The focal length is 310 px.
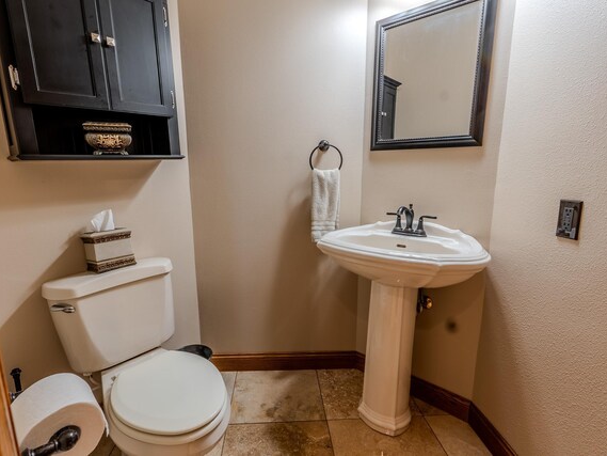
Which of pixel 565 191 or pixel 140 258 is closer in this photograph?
pixel 565 191

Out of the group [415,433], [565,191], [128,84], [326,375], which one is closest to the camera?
[565,191]

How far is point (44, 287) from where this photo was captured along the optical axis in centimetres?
107

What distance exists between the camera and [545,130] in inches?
41.1

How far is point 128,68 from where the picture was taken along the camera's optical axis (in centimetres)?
115

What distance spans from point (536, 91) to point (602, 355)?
83cm

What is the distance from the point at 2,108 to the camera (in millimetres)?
975

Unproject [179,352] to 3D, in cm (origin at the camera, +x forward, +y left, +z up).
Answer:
(128, 53, -53)

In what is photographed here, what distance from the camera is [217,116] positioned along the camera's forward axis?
154 centimetres

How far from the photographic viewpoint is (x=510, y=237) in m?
1.20

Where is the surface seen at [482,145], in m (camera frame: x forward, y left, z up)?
(1.29, -0.72, 0.33)

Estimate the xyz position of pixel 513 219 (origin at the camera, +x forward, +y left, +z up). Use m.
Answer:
(1.18, -0.77, 0.03)

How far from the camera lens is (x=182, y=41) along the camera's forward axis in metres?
1.46

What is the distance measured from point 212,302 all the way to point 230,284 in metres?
0.15

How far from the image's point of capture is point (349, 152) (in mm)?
1628

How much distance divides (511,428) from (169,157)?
1.75m

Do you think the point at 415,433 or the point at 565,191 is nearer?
the point at 565,191

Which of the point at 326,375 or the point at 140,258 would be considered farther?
the point at 326,375

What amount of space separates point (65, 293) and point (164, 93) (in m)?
0.86

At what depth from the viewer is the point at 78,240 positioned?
1.21m

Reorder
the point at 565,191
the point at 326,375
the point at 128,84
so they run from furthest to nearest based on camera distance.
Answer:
1. the point at 326,375
2. the point at 128,84
3. the point at 565,191

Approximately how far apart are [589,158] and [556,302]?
45cm

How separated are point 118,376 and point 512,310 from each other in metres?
1.49
